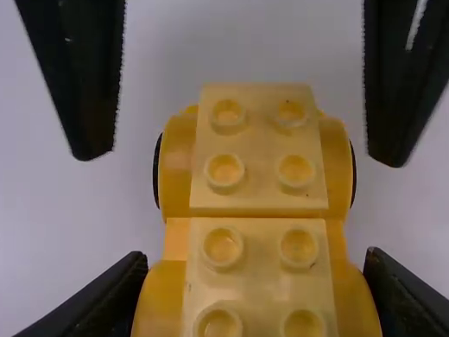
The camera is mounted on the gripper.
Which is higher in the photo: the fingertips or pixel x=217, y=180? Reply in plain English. In the photo, pixel x=217, y=180 appears higher than the fingertips.
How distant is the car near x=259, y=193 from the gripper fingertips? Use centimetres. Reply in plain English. Measured at the fingertips, my distance to the car near x=259, y=193 is 2.7 cm.
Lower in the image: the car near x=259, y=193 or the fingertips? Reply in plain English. The fingertips are lower in the image.
